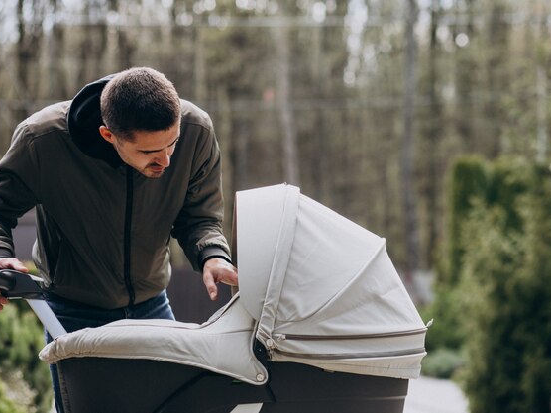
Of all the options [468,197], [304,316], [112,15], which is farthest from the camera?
[112,15]

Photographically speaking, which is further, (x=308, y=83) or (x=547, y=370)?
(x=308, y=83)

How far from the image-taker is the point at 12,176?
3025 mm

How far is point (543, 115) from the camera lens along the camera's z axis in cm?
967

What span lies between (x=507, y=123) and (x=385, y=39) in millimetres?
4127

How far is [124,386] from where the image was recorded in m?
2.63

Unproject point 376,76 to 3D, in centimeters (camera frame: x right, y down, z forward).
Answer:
(294, -379, 3153)

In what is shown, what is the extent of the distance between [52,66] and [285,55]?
719cm

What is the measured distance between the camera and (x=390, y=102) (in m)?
31.1

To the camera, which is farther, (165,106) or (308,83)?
(308,83)

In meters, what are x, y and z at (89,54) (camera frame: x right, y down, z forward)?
(-4.37, -3.57, 25.46)

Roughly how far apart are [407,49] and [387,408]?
19.8 metres

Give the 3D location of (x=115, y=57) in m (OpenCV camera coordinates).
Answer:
(-3.82, -3.55, 25.81)

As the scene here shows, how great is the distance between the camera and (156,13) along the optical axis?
2753 cm

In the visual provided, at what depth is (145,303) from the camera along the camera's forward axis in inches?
131

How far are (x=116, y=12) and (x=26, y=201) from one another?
22946 mm

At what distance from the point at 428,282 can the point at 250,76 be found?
8.73 metres

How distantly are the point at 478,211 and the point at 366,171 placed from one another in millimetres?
24037

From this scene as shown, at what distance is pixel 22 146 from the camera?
9.87 ft

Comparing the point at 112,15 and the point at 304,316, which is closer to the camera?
the point at 304,316

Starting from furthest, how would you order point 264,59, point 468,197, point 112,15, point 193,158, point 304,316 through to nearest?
1. point 264,59
2. point 112,15
3. point 468,197
4. point 193,158
5. point 304,316

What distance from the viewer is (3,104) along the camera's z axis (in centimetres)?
2271

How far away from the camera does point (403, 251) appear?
3395 cm
